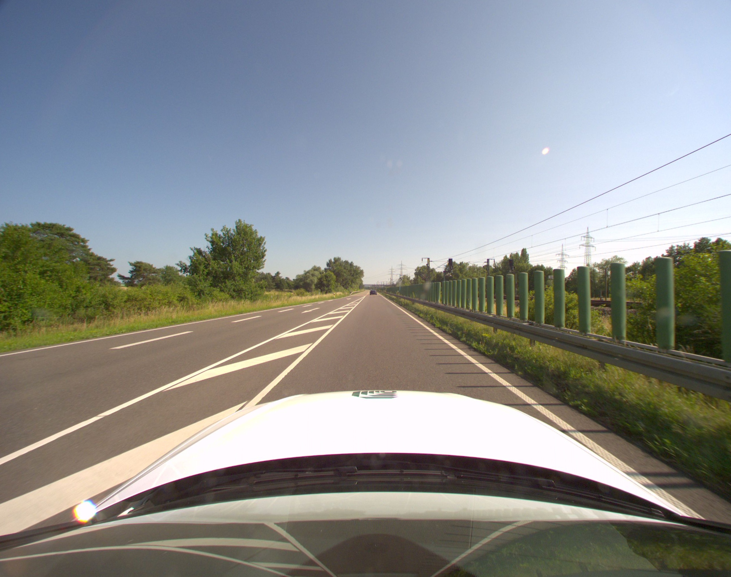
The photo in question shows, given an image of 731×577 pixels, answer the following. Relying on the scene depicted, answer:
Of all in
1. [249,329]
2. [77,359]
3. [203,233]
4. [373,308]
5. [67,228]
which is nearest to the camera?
[77,359]

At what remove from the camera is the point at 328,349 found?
6.93m

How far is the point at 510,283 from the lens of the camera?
7697 mm

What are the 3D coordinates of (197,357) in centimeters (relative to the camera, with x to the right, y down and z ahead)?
(-393, 159, 620)

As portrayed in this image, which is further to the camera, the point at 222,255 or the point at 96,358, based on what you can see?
the point at 222,255

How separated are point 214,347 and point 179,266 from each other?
20.9 metres

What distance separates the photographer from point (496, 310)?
8285 millimetres

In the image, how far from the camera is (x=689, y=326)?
496 centimetres

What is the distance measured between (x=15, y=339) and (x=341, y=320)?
36.8 feet

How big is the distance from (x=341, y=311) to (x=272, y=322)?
6.18m

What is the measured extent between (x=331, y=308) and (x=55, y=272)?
579 inches

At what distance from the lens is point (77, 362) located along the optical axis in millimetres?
6018

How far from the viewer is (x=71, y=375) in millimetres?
5066

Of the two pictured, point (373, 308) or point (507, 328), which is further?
point (373, 308)

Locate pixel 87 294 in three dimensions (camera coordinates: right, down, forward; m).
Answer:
(-12.36, 0.32, 11.93)

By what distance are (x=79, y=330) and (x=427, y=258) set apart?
5573 cm

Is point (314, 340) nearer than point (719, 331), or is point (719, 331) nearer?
point (719, 331)

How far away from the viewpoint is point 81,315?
37.2 ft

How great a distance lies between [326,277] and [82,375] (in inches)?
2160

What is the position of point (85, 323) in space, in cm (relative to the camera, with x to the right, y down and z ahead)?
(-1267, 160, 1213)

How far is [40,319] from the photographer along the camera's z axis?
10070 mm

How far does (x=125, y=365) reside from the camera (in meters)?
5.65

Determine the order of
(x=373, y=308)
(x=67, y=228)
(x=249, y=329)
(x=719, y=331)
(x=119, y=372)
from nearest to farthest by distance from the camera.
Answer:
(x=719, y=331) → (x=119, y=372) → (x=249, y=329) → (x=373, y=308) → (x=67, y=228)
